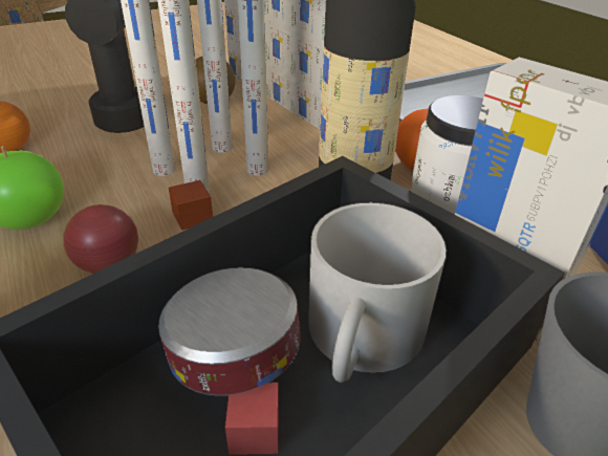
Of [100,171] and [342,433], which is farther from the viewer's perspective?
[100,171]

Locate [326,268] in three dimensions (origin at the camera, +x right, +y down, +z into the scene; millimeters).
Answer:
(14, 25, 311)

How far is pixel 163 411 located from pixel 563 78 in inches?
12.72

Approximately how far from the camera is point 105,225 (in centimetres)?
39.1

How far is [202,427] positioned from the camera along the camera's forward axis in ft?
1.029

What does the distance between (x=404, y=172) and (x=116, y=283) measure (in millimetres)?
350

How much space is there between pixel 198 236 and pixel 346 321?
0.121 m

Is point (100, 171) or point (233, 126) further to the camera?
point (233, 126)

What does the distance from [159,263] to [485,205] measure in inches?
8.97

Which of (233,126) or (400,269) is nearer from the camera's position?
(400,269)

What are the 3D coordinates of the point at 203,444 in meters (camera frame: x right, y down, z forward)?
(-0.060, 0.130, 0.305)

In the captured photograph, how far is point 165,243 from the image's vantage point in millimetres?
339

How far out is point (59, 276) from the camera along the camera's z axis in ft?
1.379

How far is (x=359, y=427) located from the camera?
0.315m

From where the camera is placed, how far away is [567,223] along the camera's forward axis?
0.317 meters

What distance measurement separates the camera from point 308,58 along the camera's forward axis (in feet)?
1.979

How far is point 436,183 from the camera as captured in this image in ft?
1.398

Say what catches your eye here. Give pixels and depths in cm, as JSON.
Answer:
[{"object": "ball", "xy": [100, 237], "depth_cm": 38.8}, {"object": "cup", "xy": [582, 394], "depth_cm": 25.9}]
